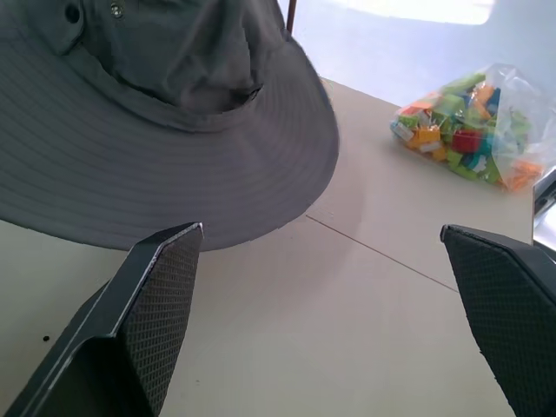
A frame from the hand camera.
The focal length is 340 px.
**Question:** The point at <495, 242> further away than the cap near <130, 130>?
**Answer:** no

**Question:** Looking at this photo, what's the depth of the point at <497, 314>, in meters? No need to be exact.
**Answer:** approximately 0.08 meters

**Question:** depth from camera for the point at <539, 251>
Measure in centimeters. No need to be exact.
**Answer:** approximately 7 centimeters

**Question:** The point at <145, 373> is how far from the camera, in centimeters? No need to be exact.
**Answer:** approximately 6 centimeters

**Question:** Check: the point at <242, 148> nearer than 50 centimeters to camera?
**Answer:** yes

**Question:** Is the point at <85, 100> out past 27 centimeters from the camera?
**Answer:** no

